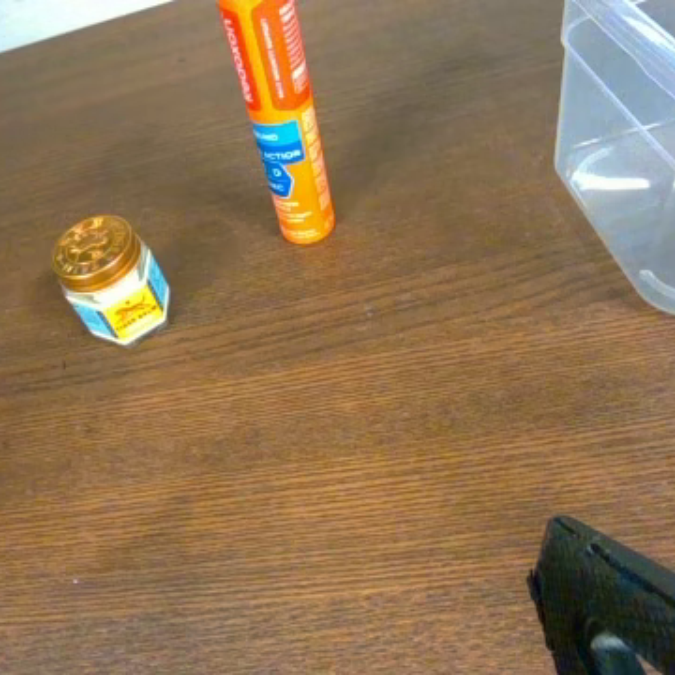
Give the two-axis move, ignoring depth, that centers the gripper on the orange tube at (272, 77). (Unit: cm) Right 1.0 cm; up 5.9 cm.
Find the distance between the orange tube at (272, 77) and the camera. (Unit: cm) Approx. 23.8 cm.
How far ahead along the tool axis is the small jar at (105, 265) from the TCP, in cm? Approx. 17.8 cm.
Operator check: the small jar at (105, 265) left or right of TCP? Left.
